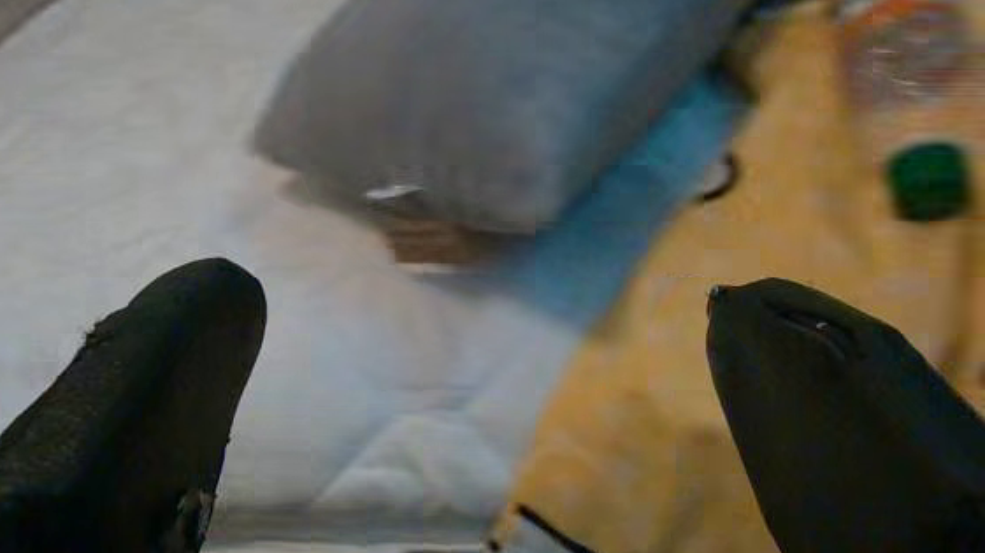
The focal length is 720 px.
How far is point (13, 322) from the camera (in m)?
0.529
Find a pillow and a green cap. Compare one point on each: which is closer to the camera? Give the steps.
Pillow: pixel (566, 2), depth ≈ 34.2 cm
Green cap: pixel (927, 181), depth ≈ 28.9 cm
Compare the depths: 28.9 < 34.2
Answer: green cap
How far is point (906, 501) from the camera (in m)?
0.065
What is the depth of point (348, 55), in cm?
38.6
